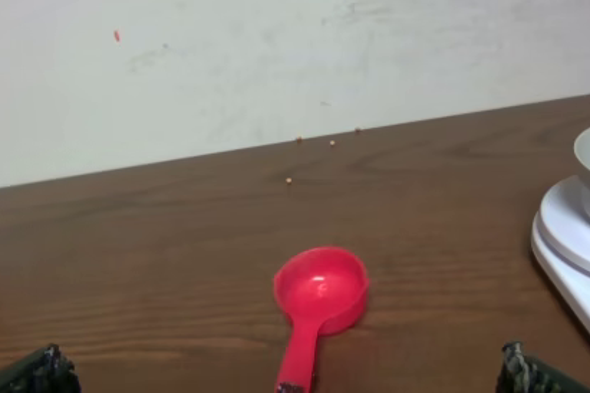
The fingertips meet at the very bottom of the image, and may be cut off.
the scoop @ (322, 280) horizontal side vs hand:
right
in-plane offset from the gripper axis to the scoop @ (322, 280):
0.025 m to the right, 0.123 m down
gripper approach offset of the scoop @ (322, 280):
0.220 m
